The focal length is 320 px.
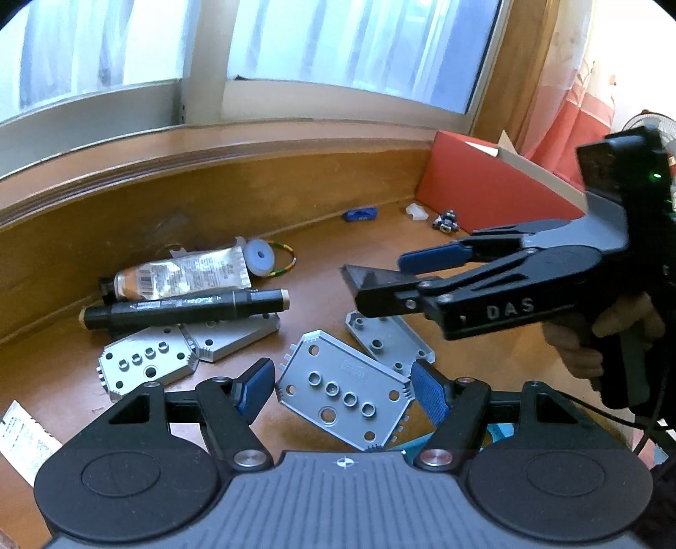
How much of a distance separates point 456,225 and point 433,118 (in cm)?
34.6

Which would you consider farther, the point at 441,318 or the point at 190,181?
the point at 190,181

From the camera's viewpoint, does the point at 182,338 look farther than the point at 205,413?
Yes

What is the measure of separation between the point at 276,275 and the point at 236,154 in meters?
0.109

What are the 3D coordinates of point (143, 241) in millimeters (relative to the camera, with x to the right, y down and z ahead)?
(-156, -35, 207)

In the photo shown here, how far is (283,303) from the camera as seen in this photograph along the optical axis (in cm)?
21.1

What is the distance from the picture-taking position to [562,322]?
0.159m

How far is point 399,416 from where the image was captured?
134mm

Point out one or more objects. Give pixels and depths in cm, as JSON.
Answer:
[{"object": "small toy", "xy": [447, 222], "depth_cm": 40.8}, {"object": "wooden desk", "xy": [321, 262], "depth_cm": 30.1}, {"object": "red box", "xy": [486, 190], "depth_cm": 39.8}, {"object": "pale disc", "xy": [260, 258], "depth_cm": 26.6}, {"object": "black marker", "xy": [186, 311], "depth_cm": 19.0}, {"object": "foil tube", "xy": [182, 275], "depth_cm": 21.5}]

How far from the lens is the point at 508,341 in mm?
273

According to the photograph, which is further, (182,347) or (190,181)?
(190,181)

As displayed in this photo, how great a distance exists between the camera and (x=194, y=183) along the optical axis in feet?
0.711

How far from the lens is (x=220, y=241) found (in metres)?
0.268

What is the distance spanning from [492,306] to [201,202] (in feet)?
0.724

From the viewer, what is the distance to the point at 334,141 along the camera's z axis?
0.315 m

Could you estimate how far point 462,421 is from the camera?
0.074 meters

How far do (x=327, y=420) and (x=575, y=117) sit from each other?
1.137 m

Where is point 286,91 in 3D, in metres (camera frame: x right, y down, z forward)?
(-0.073, -0.240, 0.333)
